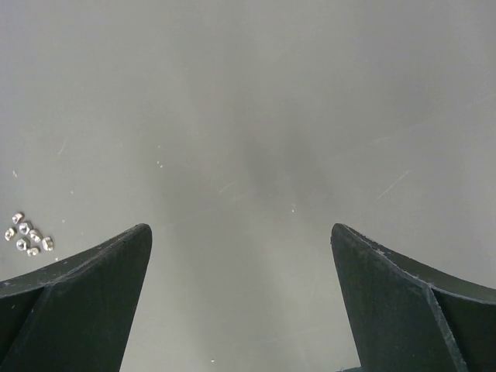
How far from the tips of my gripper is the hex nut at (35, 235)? 304 millimetres
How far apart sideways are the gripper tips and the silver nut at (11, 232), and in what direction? left by 269 millimetres
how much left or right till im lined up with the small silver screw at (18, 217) left by 257 millimetres
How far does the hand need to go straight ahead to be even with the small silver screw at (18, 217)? 115 millimetres
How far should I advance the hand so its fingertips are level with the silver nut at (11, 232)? 104 millimetres
